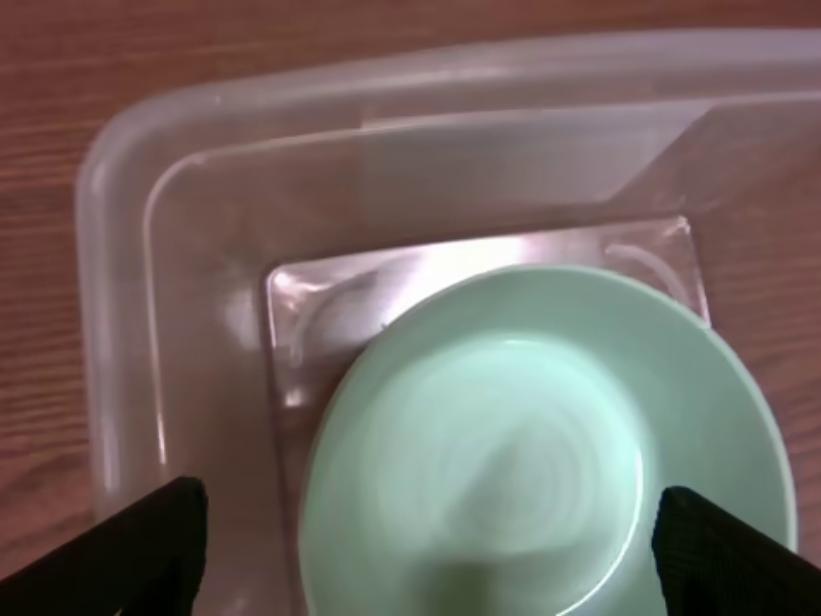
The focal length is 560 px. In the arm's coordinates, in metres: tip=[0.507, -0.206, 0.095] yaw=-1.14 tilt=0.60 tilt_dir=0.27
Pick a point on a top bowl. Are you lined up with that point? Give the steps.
Top bowl: at (544, 447)
Going straight down, the gripper lands at: (402, 453)
Offset right in the picture ≈ 0.048 m
Offset up in the picture ≈ 0.001 m
Picture right, in the arm's axes = (cos(yaw), sin(yaw)) = (cos(-1.14), sin(-1.14)) = (0.418, -0.909)
Picture up, in the arm's axes = (-sin(yaw), cos(yaw)) = (0.909, 0.418)
Move = offset right * picture right + offset up * picture up = 0.048 * (0.418, -0.909) + 0.001 * (0.909, 0.418) = (0.021, -0.043) m
Goal = tip + move = (0.507, -0.206) + (0.021, -0.043) = (0.528, -0.249) m
Length of the move = sqrt(0.021^2 + (-0.043)^2) = 0.048 m
Lined up (within 0.02 m)? 0.048 >= 0.02, so no
